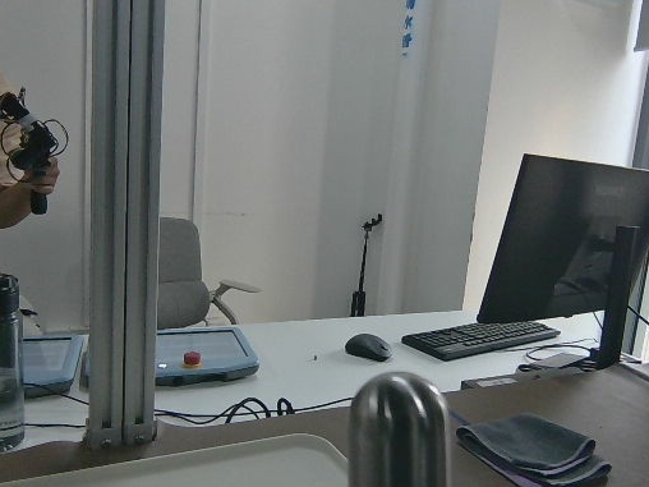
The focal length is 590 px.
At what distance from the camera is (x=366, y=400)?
122 millimetres

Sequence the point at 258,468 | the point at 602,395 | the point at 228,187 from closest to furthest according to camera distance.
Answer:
the point at 258,468, the point at 602,395, the point at 228,187

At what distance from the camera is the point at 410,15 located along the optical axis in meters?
2.54

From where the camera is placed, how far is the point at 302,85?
2.73 m

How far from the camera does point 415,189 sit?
2.69m

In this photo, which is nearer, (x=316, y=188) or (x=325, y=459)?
(x=325, y=459)

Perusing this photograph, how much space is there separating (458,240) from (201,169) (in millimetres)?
1140

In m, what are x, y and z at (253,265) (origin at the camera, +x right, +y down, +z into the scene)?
(-0.329, 0.102, 2.789)

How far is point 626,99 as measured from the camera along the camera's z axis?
273.5cm

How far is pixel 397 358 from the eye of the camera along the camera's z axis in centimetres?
128.1

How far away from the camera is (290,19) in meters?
2.65

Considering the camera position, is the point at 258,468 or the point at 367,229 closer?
the point at 258,468

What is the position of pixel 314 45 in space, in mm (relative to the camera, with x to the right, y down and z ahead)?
(-41, -889, 2717)

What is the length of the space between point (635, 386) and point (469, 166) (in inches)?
64.22

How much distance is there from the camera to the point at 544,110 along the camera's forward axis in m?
2.50

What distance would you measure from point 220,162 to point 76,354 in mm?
1627

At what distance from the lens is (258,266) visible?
279.9 centimetres

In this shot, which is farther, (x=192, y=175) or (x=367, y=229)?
(x=367, y=229)

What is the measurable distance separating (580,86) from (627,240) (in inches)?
67.03

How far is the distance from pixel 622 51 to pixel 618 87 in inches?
6.14

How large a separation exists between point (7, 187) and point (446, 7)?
183.1cm

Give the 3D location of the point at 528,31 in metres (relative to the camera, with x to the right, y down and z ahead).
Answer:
(0.816, -0.849, 2.374)

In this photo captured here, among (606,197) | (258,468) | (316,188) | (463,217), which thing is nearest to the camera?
(258,468)
